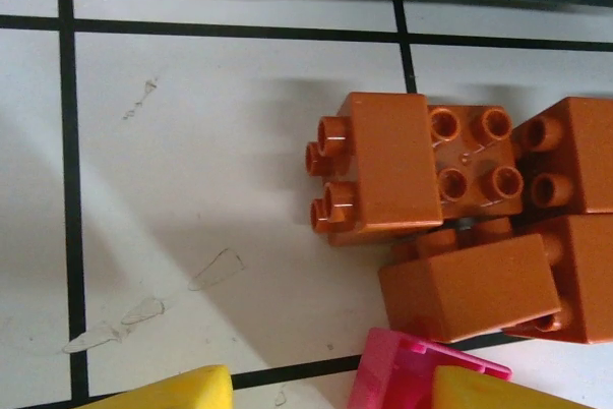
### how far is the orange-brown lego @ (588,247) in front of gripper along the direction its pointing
Approximately 1.9 cm.

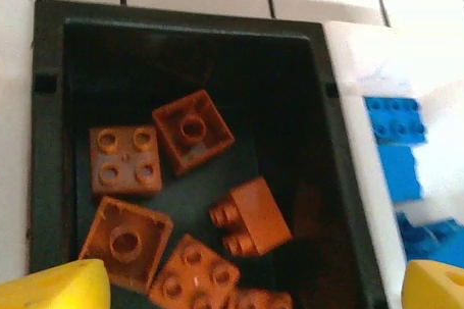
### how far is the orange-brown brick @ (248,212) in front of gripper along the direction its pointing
Approximately 8.5 cm.

